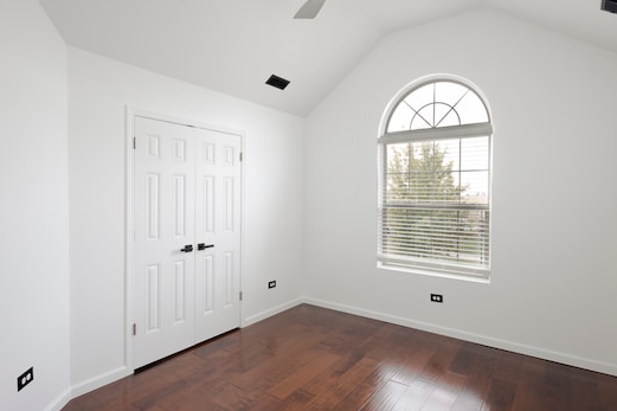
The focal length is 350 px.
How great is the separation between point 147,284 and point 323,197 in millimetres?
2304

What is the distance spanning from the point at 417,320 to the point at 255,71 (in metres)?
3.16

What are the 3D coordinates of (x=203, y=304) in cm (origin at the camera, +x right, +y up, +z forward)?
(-103, -98, 358)

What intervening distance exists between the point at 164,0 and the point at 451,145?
2944 millimetres

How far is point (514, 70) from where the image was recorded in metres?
3.22

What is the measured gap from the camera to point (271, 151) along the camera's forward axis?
14.2 feet

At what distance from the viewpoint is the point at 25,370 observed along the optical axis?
2.19 metres

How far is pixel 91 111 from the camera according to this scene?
2738 millimetres

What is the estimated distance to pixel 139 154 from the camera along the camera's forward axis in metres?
3.03

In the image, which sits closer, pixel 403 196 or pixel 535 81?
pixel 535 81

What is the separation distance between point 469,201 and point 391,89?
1534 mm

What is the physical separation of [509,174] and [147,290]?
3448 millimetres

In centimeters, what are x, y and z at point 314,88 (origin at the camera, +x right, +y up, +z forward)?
(8, 142, 427)

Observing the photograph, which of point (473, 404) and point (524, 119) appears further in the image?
point (524, 119)

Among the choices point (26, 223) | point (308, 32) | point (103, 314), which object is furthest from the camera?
point (308, 32)

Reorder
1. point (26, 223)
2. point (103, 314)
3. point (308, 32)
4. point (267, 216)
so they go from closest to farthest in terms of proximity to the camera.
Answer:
point (26, 223), point (103, 314), point (308, 32), point (267, 216)

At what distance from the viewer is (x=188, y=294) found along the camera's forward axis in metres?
3.45

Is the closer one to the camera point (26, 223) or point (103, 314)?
point (26, 223)

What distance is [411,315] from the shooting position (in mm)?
3909

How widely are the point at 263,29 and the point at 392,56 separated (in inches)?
62.1

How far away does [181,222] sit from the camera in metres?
3.37

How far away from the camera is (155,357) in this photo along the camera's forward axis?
319 centimetres

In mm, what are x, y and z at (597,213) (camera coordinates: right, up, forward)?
(2432, -69, 2860)
